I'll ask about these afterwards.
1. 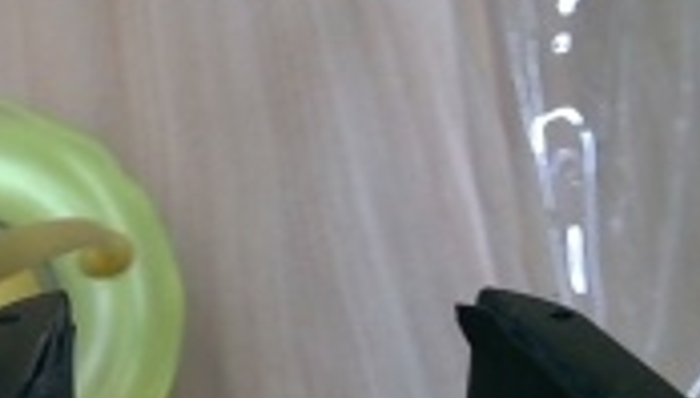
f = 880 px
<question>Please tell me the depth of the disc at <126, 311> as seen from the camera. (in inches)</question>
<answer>6.6</answer>
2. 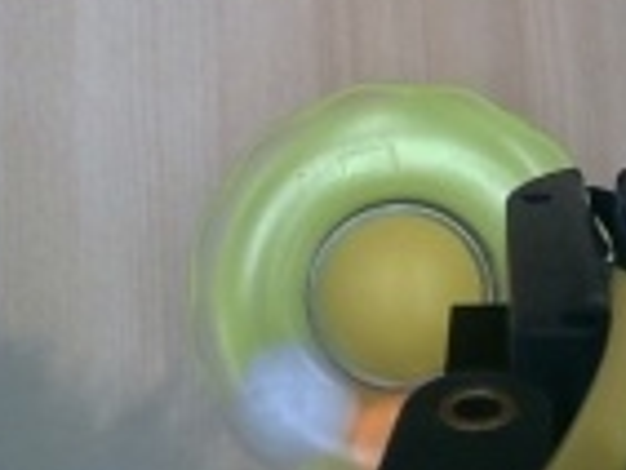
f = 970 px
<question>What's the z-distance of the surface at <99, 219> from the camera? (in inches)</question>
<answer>9.9</answer>
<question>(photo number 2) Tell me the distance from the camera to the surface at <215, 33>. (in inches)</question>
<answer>10.1</answer>
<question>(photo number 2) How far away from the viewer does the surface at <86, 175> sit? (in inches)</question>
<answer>10.0</answer>
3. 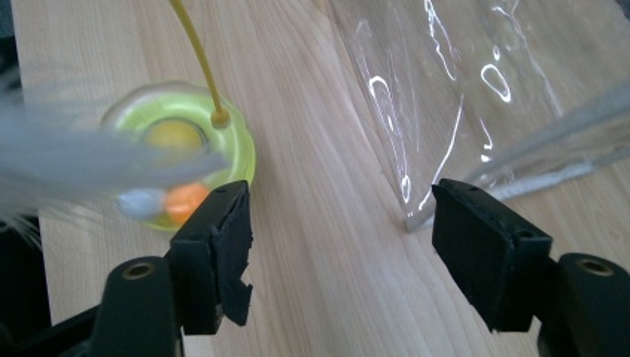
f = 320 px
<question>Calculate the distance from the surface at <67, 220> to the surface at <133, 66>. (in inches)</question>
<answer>4.8</answer>
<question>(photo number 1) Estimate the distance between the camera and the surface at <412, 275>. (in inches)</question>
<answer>9.7</answer>
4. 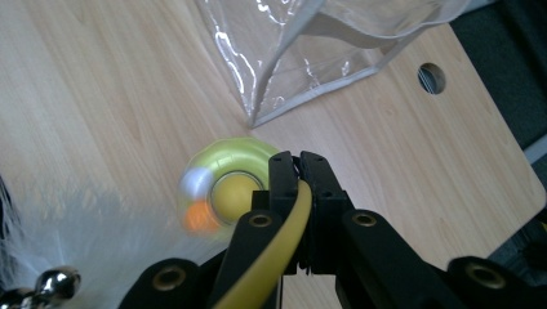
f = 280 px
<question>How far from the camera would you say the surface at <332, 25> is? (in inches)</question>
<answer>7.1</answer>
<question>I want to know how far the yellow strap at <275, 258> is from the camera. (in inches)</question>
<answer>2.3</answer>
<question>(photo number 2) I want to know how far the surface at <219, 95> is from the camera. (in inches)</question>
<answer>10.0</answer>
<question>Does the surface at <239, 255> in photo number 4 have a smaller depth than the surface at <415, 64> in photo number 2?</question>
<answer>Yes.</answer>
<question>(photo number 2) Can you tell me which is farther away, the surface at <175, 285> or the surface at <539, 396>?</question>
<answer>surface at <175, 285></answer>
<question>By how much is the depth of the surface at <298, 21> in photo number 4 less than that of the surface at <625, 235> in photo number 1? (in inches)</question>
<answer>3.9</answer>
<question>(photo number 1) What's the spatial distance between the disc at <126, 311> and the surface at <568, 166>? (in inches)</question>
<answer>6.0</answer>
